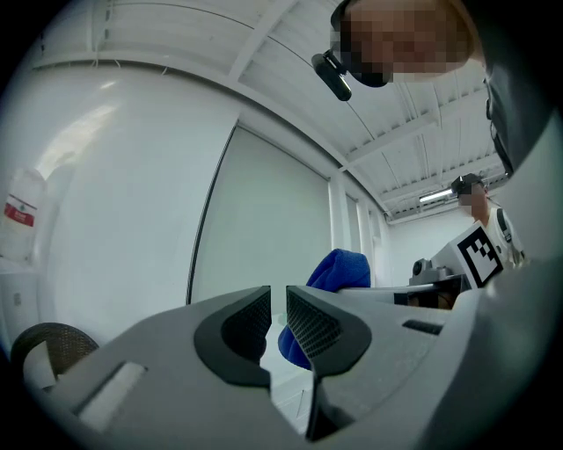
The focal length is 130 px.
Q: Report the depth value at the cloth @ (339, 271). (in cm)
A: 11.9cm
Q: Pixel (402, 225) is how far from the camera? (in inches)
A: 117.2in
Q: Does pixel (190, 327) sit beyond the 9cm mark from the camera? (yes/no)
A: No
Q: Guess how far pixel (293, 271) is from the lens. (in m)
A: 1.330m
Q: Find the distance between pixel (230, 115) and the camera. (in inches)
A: 42.5in
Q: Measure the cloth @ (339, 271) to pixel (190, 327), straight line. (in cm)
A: 12.4cm
